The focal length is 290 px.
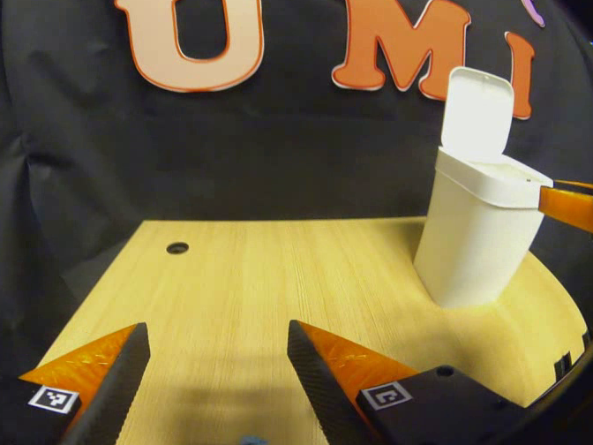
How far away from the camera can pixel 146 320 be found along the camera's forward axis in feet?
1.274

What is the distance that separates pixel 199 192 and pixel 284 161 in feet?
0.716

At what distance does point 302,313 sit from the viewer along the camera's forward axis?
1.461 feet

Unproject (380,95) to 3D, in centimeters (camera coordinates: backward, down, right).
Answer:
(-52.6, -28.9, 19.5)

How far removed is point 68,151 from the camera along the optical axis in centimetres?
43.3

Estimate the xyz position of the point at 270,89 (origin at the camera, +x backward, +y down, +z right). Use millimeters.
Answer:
(-512, -302, -38)

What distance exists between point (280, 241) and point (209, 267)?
176 mm

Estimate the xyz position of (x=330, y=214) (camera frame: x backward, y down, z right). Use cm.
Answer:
(-74.0, -2.1, 9.0)

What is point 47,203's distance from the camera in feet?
1.431

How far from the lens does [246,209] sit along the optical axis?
69.5 cm

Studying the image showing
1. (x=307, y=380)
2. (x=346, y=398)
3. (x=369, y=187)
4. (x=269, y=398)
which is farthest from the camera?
(x=369, y=187)

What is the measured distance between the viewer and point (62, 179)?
45.2cm

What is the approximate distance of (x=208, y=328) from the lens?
0.397 m

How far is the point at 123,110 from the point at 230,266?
17.12 inches

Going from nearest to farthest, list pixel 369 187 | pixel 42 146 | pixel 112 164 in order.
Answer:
pixel 42 146, pixel 112 164, pixel 369 187

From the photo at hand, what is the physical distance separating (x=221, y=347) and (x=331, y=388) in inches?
12.93

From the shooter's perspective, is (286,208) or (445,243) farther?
(286,208)

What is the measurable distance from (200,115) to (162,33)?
213mm

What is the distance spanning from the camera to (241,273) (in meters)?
0.524

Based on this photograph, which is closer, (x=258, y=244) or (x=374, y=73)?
(x=374, y=73)

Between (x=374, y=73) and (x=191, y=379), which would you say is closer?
(x=191, y=379)

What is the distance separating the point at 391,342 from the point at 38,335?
73.6cm

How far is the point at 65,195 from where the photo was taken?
47.0cm
